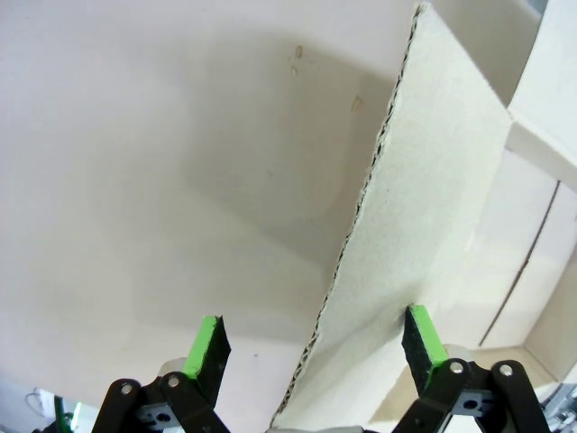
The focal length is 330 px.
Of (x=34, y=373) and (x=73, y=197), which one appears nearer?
(x=73, y=197)

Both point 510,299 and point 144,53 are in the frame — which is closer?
point 144,53

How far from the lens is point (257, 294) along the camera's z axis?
0.280 metres

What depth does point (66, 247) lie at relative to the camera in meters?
0.236

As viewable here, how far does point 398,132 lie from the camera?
102 mm

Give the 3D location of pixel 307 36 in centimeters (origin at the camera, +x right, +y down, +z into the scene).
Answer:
(1.4, -13.3, 21.0)

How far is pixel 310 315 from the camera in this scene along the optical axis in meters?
0.298

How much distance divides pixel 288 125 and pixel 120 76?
0.131m

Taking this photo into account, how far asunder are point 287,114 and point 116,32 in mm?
143

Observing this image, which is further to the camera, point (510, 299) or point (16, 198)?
point (510, 299)

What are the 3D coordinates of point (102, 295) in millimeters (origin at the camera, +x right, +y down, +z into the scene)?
(-167, 67, 257)

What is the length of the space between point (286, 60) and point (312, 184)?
9.6 centimetres

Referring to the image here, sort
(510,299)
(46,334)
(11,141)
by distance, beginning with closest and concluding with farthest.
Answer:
(11,141) → (46,334) → (510,299)

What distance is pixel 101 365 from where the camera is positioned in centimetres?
28.5

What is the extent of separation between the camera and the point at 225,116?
0.733 ft

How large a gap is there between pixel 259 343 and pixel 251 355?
19mm

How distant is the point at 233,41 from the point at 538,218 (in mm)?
371

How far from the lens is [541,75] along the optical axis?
14.0 cm

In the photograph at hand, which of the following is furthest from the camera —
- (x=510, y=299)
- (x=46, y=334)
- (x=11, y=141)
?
(x=510, y=299)

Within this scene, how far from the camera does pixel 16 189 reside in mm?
209

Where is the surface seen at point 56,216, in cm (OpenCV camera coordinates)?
(-19.3, -0.4, 22.5)

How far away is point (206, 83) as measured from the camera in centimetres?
21.2

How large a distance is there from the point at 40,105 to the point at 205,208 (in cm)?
16.2
